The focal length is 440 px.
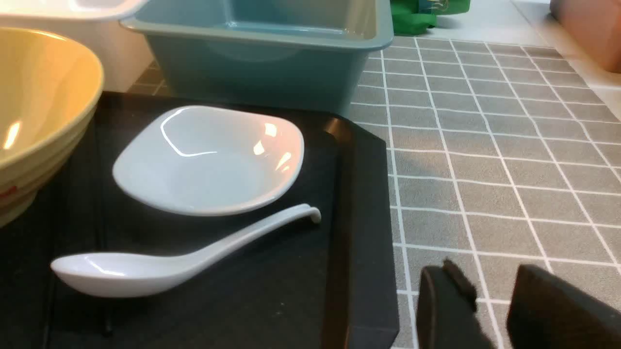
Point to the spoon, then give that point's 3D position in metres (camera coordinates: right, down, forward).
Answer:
(136, 271), at (-0.104, 0.051, 0.252)

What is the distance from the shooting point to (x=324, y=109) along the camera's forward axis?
0.41 metres

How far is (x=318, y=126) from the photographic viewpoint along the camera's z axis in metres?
0.41

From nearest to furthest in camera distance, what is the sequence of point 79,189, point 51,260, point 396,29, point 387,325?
point 387,325 < point 51,260 < point 79,189 < point 396,29

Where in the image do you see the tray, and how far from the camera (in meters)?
[361,217], 0.286 meters

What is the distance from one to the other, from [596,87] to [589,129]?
0.372 feet

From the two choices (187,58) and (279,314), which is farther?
(187,58)

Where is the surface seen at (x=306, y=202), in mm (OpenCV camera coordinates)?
(-10, 15, 332)

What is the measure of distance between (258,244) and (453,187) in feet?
0.55

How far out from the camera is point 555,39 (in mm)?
641

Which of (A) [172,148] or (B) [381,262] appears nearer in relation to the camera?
(B) [381,262]

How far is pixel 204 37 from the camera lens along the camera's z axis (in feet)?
1.15

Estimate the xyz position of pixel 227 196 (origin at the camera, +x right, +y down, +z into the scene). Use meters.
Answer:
(-0.069, 0.010, 0.326)

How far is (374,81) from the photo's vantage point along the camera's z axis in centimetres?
50.7

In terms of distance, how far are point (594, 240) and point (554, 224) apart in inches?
1.10

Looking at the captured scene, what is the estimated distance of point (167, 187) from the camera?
325 mm

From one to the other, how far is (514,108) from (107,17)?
1.311ft

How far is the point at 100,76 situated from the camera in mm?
284

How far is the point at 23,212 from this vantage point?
30.9cm
